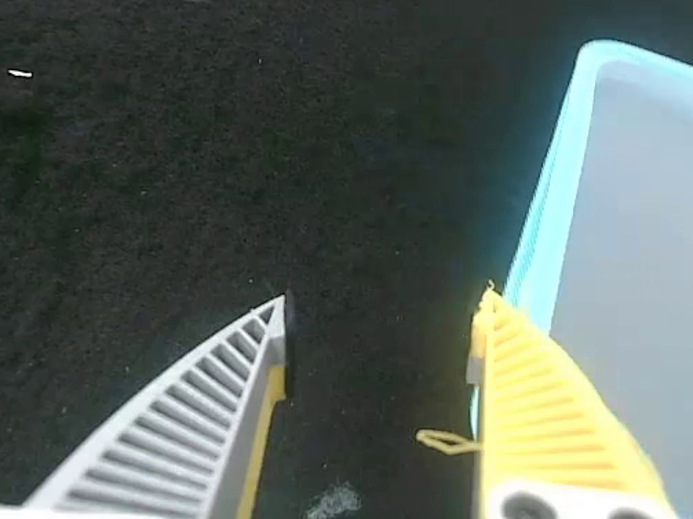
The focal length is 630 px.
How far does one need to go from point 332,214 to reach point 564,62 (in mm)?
152

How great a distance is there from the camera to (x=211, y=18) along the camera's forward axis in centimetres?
27.0

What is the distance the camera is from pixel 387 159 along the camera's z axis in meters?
0.250

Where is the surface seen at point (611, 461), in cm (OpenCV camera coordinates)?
(3.6, 2.8, 8.7)

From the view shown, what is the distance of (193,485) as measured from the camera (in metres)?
0.089

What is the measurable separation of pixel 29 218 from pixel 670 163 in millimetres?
232

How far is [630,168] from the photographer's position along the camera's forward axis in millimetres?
233

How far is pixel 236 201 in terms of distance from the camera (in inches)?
8.97

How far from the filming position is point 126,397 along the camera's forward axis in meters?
0.190

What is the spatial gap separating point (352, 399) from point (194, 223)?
8.1 centimetres

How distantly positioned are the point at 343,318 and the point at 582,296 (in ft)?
0.265

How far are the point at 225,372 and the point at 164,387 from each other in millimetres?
11

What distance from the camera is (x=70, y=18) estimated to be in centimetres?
25.5

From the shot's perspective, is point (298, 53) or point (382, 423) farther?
point (298, 53)

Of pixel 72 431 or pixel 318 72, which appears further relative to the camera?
pixel 318 72

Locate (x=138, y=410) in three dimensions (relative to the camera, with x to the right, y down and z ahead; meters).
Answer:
(-0.032, 0.023, 0.099)

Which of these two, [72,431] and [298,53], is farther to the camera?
[298,53]

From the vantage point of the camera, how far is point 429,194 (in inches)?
9.68

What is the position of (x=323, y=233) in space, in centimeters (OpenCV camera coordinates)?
(-0.9, -1.0, 22.9)

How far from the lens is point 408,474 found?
194mm

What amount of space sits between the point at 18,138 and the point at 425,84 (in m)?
0.163
